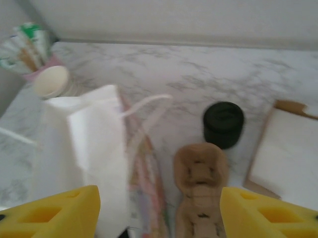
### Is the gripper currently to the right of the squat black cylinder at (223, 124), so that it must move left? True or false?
false

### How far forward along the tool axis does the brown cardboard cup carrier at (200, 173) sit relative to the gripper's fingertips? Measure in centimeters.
26.7 centimeters in the pointing direction.

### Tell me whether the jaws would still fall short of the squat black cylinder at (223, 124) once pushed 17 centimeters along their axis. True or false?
true

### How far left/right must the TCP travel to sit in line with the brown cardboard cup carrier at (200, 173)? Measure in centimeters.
Something like 8.5 centimeters right.

